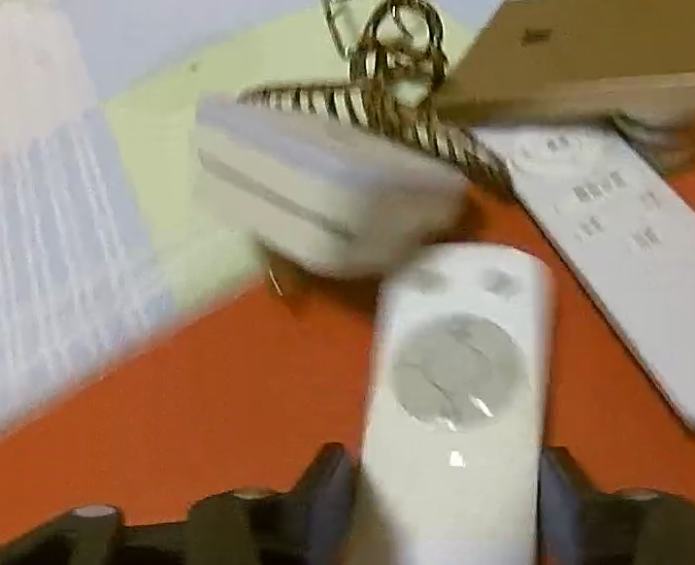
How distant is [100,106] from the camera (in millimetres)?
299

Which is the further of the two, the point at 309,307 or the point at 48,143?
the point at 48,143

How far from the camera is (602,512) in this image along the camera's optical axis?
0.324 feet

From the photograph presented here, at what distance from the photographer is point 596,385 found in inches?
7.03

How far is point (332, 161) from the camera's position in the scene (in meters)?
0.167

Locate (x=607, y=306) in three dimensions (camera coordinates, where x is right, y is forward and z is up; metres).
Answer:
(0.065, 0.174, -0.006)

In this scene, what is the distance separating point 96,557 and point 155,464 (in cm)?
11.4

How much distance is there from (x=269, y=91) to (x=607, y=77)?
12.2cm

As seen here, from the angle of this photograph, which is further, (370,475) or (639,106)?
(639,106)

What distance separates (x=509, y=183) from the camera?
213mm

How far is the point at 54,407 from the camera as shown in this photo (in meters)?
0.208

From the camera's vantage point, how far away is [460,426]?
15.3 cm

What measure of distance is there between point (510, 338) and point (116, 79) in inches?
9.00

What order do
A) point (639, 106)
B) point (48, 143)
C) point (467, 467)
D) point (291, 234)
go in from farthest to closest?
point (48, 143) > point (639, 106) > point (291, 234) > point (467, 467)

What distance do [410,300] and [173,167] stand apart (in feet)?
0.405

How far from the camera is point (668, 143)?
0.677 ft

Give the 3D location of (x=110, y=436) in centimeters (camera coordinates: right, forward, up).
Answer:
(-6.9, 19.8, -4.3)

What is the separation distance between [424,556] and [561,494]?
0.115 ft

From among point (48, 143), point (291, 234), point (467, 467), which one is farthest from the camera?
point (48, 143)

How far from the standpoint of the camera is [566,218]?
19.4 centimetres

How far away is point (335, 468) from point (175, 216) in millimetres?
141

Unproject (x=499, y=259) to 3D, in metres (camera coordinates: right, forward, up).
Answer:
(0.040, 0.187, 0.006)

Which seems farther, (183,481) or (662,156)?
(662,156)
